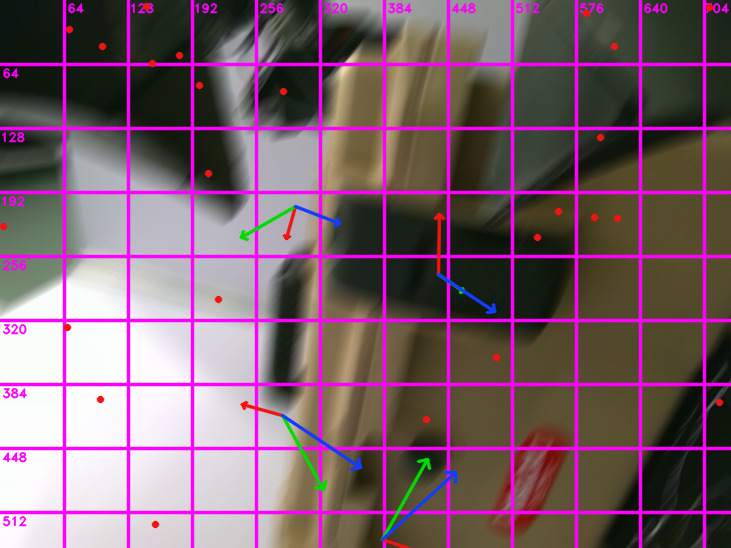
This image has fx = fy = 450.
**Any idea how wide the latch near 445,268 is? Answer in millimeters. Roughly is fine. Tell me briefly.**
Maybe 48 mm.

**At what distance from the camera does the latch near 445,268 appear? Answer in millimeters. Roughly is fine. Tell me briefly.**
About 194 mm from the camera.

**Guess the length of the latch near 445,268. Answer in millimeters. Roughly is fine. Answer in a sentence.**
It comes to about 107 mm.

